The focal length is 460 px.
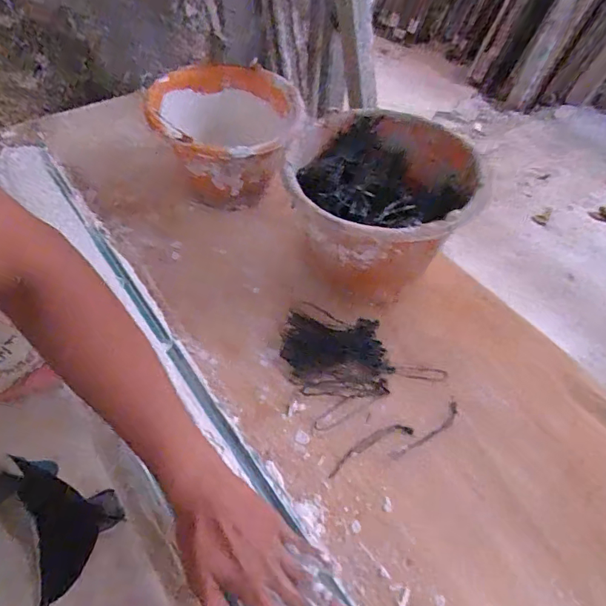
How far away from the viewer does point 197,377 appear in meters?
0.559

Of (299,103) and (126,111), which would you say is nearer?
(299,103)

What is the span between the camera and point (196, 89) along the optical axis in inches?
33.60

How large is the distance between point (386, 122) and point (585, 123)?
228.6 cm

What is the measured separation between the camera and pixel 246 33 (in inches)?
46.20

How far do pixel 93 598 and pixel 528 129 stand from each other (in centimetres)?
266.6

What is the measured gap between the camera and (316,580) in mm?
420

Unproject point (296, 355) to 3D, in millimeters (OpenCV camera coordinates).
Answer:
(-10, 74, 650)

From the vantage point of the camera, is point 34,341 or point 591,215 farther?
point 591,215

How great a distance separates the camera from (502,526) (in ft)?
1.733

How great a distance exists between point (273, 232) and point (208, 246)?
0.372ft

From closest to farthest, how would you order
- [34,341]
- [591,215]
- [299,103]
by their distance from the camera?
[34,341] < [299,103] < [591,215]

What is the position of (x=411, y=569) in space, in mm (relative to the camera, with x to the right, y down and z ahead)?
(117, 288, 498)

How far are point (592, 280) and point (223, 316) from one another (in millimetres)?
1736

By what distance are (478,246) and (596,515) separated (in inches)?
54.82

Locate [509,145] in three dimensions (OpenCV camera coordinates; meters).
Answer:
(1.055, -0.807, 2.360)

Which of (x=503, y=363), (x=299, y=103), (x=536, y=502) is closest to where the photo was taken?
(x=536, y=502)

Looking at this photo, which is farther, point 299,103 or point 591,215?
point 591,215

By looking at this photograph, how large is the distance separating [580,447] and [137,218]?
29.91 inches

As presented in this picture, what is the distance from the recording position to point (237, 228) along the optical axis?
2.670ft

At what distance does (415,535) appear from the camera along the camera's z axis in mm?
519

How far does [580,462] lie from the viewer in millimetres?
580

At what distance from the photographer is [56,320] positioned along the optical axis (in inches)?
15.37
